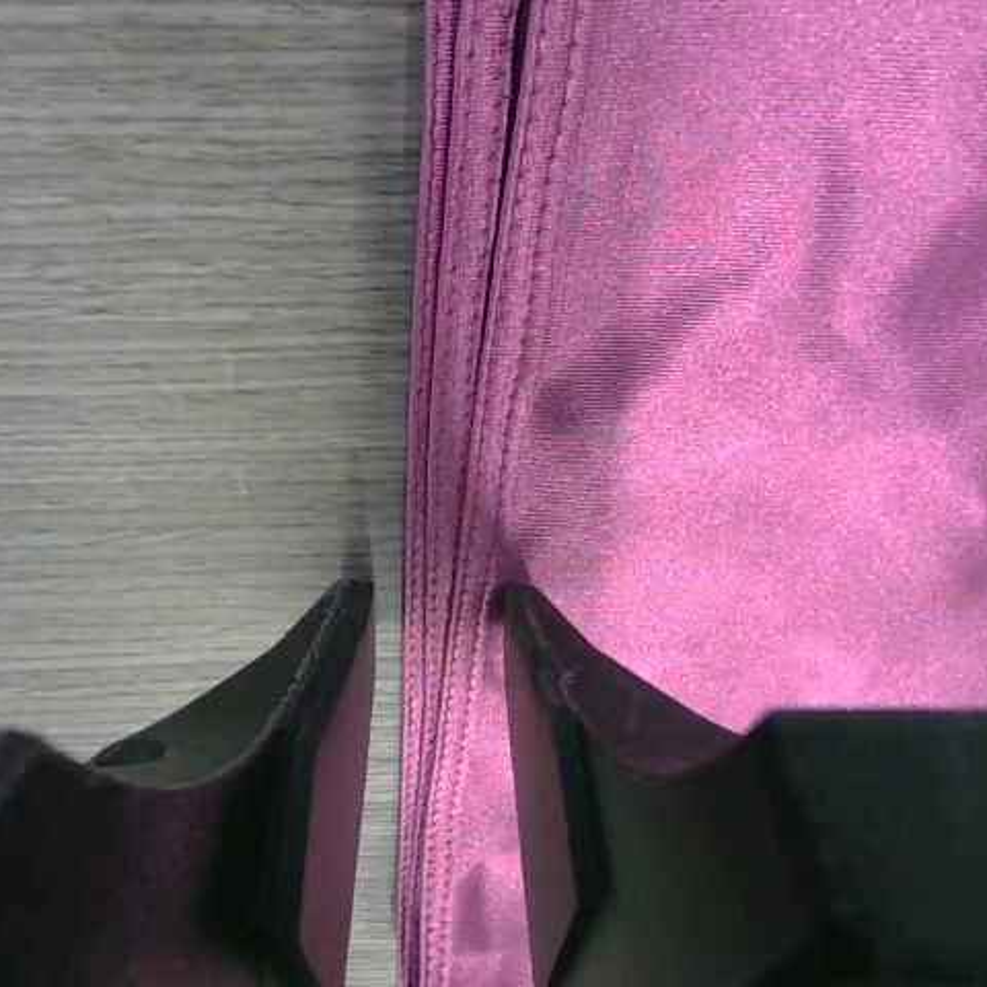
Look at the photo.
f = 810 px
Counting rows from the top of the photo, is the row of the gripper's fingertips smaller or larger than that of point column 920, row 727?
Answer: Smaller.
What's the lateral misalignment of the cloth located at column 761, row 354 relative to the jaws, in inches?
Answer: Right: 2.0 inches.
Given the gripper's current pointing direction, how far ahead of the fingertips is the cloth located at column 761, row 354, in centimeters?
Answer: 1.6 centimeters.
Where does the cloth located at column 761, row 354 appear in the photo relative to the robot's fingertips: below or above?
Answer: Above.
